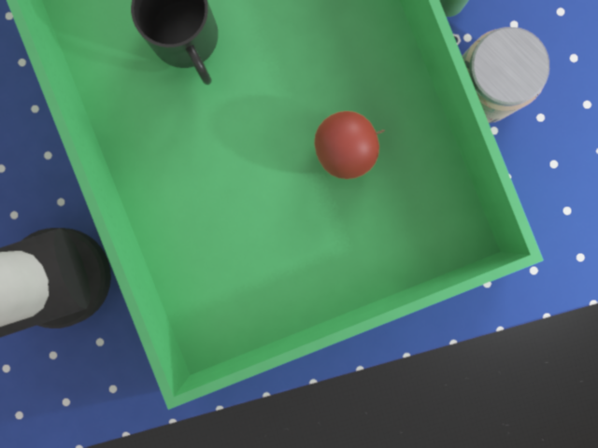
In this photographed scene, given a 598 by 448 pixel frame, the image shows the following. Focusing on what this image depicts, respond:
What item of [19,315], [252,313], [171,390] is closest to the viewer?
[19,315]

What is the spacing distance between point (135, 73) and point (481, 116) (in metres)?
0.39

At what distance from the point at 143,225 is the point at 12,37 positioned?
264 millimetres

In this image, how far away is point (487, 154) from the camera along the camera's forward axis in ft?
2.58

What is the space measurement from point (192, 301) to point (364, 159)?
25.6cm

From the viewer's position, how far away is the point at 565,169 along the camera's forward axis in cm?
89.4

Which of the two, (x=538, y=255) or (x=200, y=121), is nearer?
(x=538, y=255)

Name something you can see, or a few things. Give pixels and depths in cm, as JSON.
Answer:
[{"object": "jar", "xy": [506, 70], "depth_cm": 77.4}]

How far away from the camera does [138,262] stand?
85.3 cm

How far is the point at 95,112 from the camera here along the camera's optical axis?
2.923 ft

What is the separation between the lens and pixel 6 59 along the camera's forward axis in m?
0.90

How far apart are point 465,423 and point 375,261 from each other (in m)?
0.81

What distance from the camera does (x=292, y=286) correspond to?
2.917ft

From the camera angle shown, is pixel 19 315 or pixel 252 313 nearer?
pixel 19 315

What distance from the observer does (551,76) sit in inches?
35.22

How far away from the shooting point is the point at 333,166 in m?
0.83

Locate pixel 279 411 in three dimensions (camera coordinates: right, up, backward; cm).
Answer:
(-3.9, -37.8, -157.3)

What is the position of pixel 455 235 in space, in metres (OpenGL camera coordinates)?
(0.179, -0.013, -0.890)
